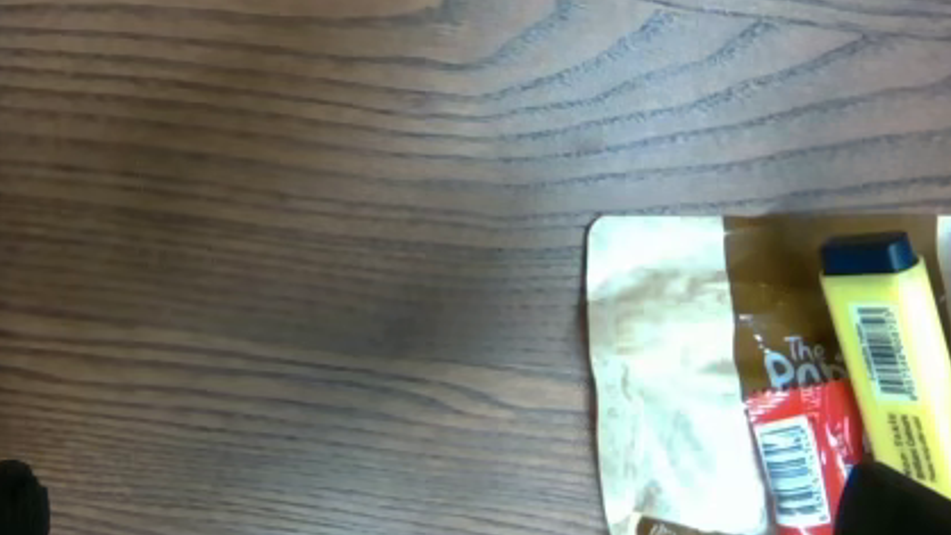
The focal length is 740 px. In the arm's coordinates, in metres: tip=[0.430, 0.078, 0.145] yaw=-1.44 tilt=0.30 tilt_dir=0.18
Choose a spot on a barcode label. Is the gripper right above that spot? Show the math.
Barcode label: pixel (877, 324)
Spot straight below the gripper: (428, 271)
Gap right in the picture ≈ 0.125 m
Gap up in the picture ≈ -0.005 m
Picture right, in the arm's axes = (cos(yaw), sin(yaw)) = (cos(-1.44), sin(-1.44)) = (0.130, -0.991)
Picture up, in the arm's axes = (-sin(yaw), cos(yaw)) = (0.991, 0.130)
Move = gap right × picture right + gap up × picture up = 0.125 × (0.130, -0.991) + (-0.005) × (0.991, 0.130) = (0.011, -0.125) m
Target = tip + move = (0.430, 0.078) + (0.011, -0.125) = (0.441, -0.047) m
Distance to move = √(0.011² + (-0.125)²) = 0.125 m
Lined up (within 0.02 m)? 0.125 ≥ 0.02, so no
